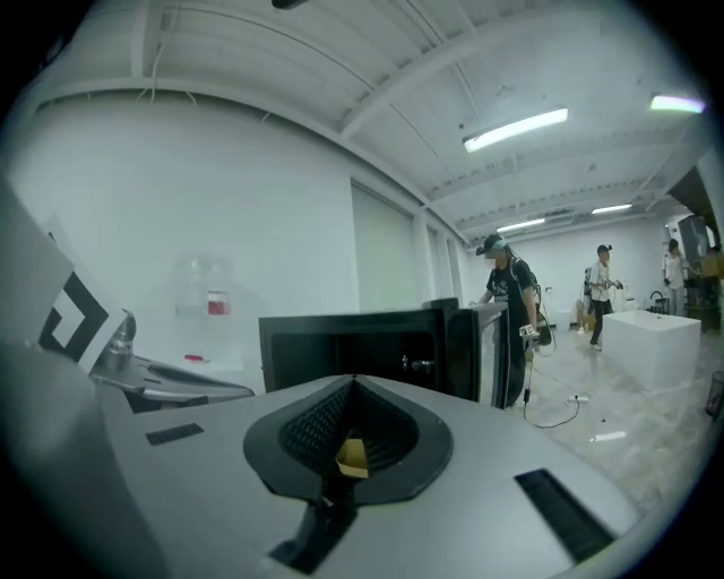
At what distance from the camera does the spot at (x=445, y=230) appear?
Roughly 3432 mm from the viewpoint.
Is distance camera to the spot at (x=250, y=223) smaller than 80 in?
yes
